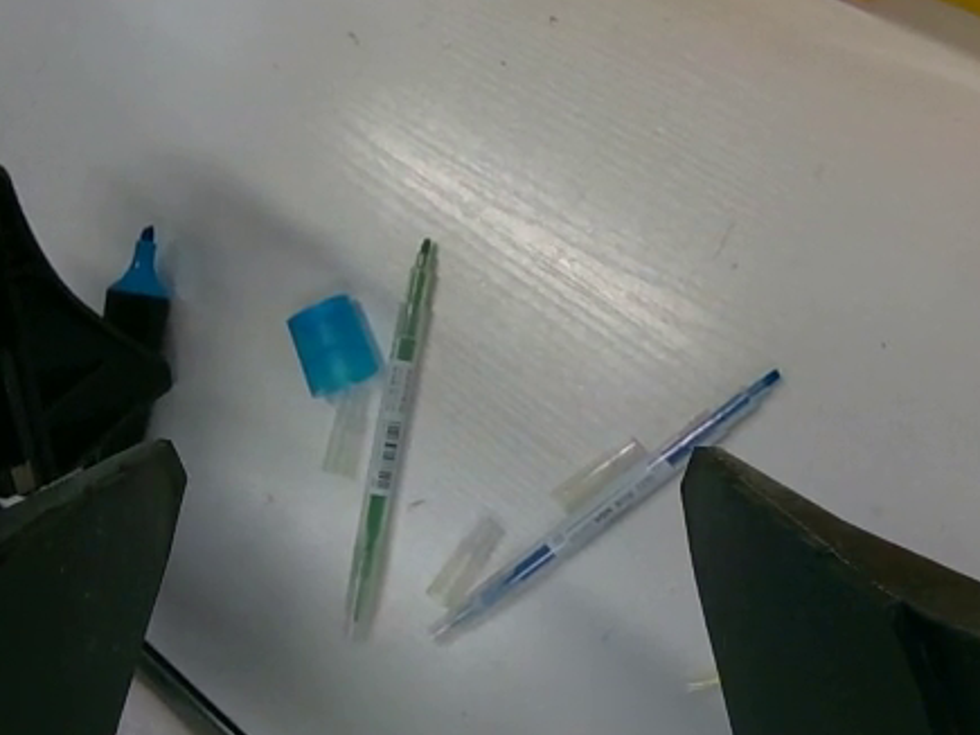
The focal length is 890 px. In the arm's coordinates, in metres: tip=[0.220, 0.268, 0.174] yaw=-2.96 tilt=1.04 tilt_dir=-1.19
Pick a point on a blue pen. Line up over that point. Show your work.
Blue pen: pixel (622, 494)
Going straight down, the gripper lands at: (597, 468)
Error right in the image: about 0.009 m
Error up in the image: about -0.009 m
Image right, in the arm's axes = (cos(yaw), sin(yaw)) = (cos(-2.96), sin(-2.96)) = (-0.984, -0.181)
Image up, in the arm's axes = (-sin(yaw), cos(yaw)) = (0.181, -0.984)
Move = error right * image right + error up * image up = 0.009 * (-0.984, -0.181) + (-0.009) * (0.181, -0.984) = (-0.010, 0.007) m
Target = tip + move = (0.220, 0.268) + (-0.010, 0.007) = (0.210, 0.275) m
Distance to move = sqrt((-0.010)^2 + 0.007^2) = 0.012 m
Lined up before moving (within 0.02 m)? 0.012 < 0.02, so yes
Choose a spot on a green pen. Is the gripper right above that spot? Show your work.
Green pen: pixel (390, 427)
Going straight down, the gripper lands at: (597, 468)
Error right in the image: about -0.072 m
Error up in the image: about 0.014 m
Image right, in the arm's axes = (cos(yaw), sin(yaw)) = (cos(-2.96), sin(-2.96)) = (-0.984, -0.181)
Image up, in the arm's axes = (-sin(yaw), cos(yaw)) = (0.181, -0.984)
Move = error right * image right + error up * image up = -0.072 * (-0.984, -0.181) + 0.014 * (0.181, -0.984) = (0.073, -0.001) m
Target = tip + move = (0.220, 0.268) + (0.073, -0.001) = (0.293, 0.267) m
Distance to move = sqrt(0.073^2 + (-0.001)^2) = 0.073 m
Lined up (within 0.02 m)? 0.073 >= 0.02, so no
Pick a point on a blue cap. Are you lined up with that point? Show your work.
Blue cap: pixel (332, 346)
Going straight down, the gripper lands at: (597, 468)
Error right in the image: about -0.093 m
Error up in the image: about 0.043 m
Image right, in the arm's axes = (cos(yaw), sin(yaw)) = (cos(-2.96), sin(-2.96)) = (-0.984, -0.181)
Image up, in the arm's axes = (-sin(yaw), cos(yaw)) = (0.181, -0.984)
Move = error right * image right + error up * image up = -0.093 * (-0.984, -0.181) + 0.043 * (0.181, -0.984) = (0.099, -0.025) m
Target = tip + move = (0.220, 0.268) + (0.099, -0.025) = (0.319, 0.243) m
Distance to move = sqrt(0.099^2 + (-0.025)^2) = 0.102 m
Lined up (within 0.02 m)? 0.102 >= 0.02, so no
